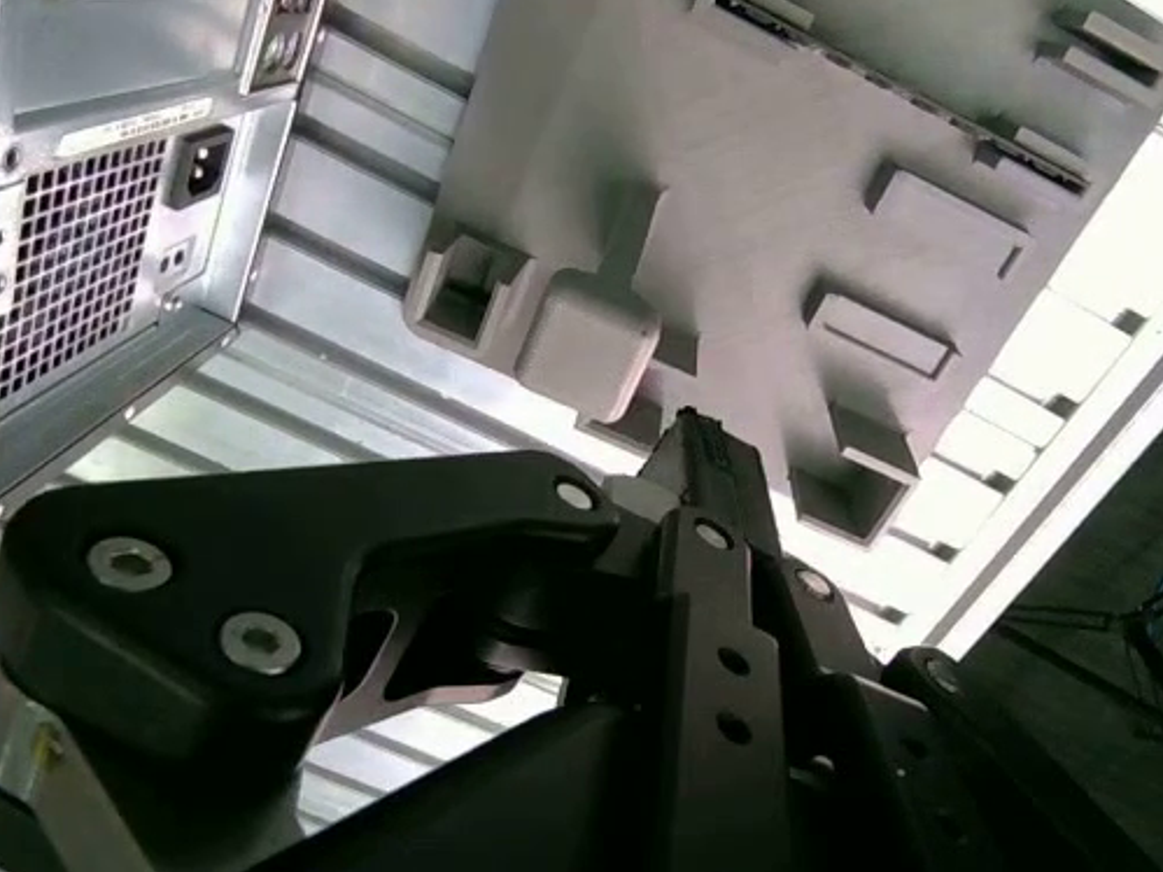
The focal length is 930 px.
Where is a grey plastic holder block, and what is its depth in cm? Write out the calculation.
Location: (851, 243)
Edge pixels: (484, 49), (1040, 291)
Size in pixels = √((1040 − 484)² + (291 − 49)²) = 606 px
Physical size ≈ 21.6 cm
Distance from the camera = focal length × physical size / size in pixels = 930 × 21.6 / 606 = 33.1 cm
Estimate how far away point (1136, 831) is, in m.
1.613
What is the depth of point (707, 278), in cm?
34.6
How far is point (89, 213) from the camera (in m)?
0.252
